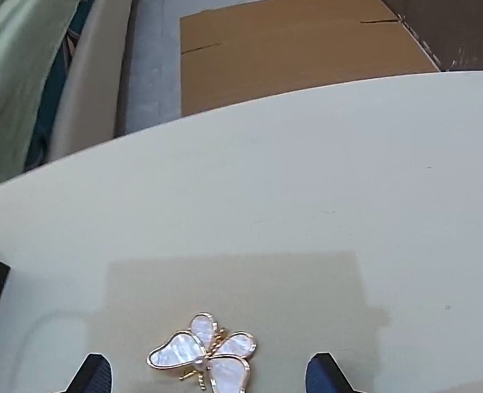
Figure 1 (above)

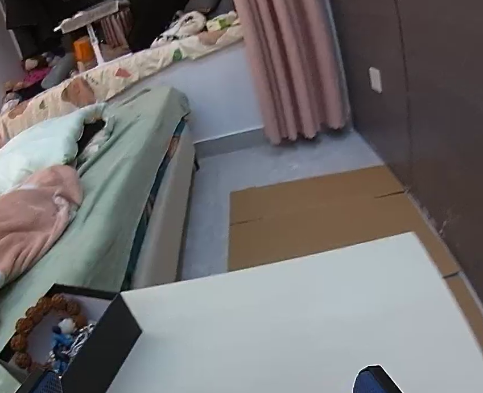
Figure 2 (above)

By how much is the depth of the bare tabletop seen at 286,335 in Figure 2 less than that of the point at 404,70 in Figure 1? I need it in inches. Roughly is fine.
20 inches
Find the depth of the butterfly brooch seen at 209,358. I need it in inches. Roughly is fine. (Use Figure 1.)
5 inches
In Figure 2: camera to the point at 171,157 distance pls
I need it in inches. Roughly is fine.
50 inches
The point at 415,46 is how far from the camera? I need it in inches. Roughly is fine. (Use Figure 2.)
34 inches
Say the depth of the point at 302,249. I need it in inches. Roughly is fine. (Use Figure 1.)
6 inches
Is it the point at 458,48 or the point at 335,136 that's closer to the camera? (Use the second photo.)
the point at 458,48
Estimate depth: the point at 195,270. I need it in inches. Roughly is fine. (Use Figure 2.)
44 inches
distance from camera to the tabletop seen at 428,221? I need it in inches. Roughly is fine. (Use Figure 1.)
5 inches
